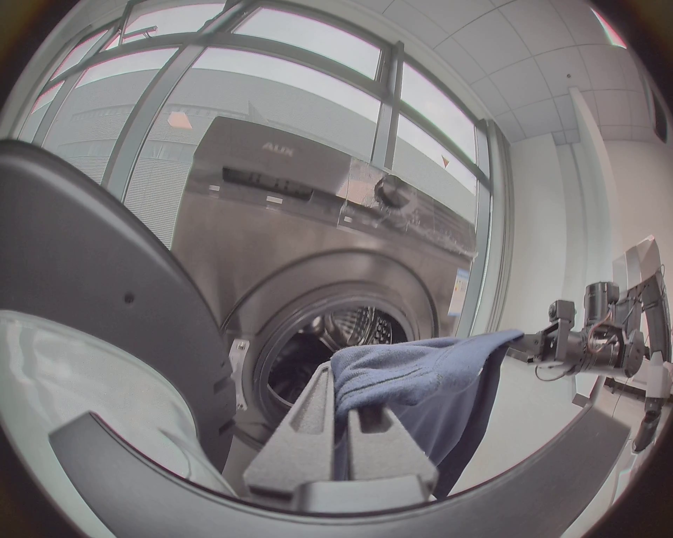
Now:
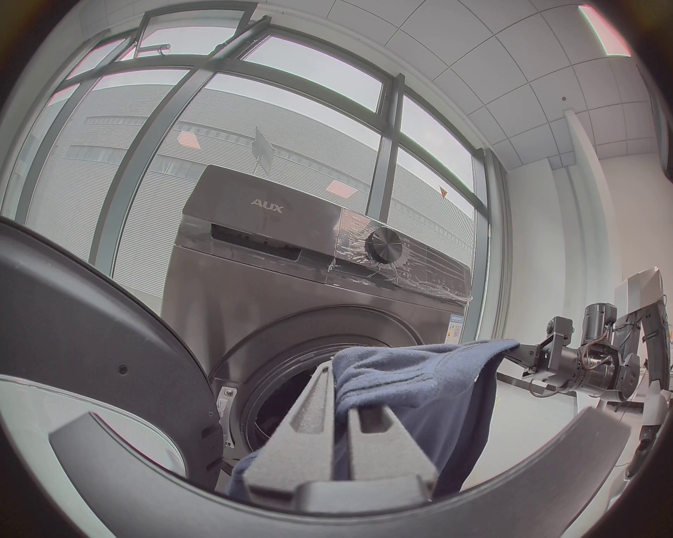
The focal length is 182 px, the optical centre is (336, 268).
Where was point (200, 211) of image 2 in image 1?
[210, 155]
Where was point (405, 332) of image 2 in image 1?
[414, 282]
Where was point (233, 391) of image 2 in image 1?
[246, 344]
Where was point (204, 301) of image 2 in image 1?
[214, 246]
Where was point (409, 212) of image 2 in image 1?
[411, 181]
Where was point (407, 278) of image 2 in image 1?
[416, 225]
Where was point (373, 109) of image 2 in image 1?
[372, 76]
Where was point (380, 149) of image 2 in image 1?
[380, 117]
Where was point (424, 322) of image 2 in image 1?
[433, 273]
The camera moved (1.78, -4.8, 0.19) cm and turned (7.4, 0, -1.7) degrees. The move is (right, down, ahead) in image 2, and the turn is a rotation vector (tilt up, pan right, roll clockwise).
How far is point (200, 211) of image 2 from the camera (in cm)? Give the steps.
Match in image 1: (210, 155)
Lens distortion: too large to triangulate
Depth ≈ 18.8 cm
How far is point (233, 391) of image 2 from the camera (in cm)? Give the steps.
Match in image 1: (246, 344)
Lens distortion: too large to triangulate
Depth ≈ 21.2 cm
